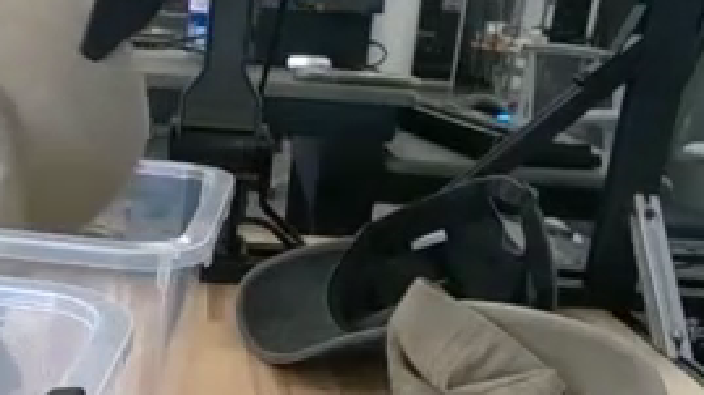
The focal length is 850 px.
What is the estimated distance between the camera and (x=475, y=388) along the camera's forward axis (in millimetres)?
404

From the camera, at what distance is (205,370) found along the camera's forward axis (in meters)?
0.471

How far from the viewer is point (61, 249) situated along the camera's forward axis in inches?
11.52

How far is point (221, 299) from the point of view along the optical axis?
1.865 ft

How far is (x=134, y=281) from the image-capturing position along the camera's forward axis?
0.297 meters

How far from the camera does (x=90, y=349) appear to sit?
270 mm

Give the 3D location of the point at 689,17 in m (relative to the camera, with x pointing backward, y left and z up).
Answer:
(-0.661, -0.229, 0.123)

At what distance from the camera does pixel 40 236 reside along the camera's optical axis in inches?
11.66

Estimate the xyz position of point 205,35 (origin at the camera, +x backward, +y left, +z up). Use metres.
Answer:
(-0.713, 0.124, 0.135)

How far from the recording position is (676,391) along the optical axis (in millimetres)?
538

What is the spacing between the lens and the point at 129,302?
29.8 cm

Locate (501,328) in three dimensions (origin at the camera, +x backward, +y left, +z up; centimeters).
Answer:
(-42.5, -6.9, -6.4)
